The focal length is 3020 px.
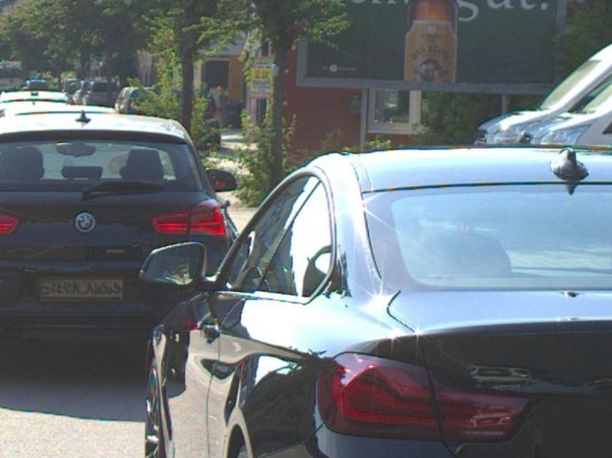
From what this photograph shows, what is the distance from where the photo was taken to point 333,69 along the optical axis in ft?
143

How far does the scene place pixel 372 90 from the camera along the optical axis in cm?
4985

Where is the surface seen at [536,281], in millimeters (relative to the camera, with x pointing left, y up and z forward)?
(-550, -124, 7272)

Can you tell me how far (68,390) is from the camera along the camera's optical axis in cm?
1560

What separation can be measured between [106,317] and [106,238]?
1.38ft

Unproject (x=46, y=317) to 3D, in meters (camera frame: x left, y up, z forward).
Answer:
(1.34, -0.46, 15.54)

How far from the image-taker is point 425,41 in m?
43.7

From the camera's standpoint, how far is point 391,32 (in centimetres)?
4370

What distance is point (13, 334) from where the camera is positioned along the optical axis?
15807 millimetres

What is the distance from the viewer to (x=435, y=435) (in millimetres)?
6570

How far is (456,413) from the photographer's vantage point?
6.63m

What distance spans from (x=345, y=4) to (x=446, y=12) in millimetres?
1458

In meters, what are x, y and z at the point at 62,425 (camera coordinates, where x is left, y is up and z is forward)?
(1.14, -0.92, 14.07)

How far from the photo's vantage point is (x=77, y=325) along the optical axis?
15565 mm
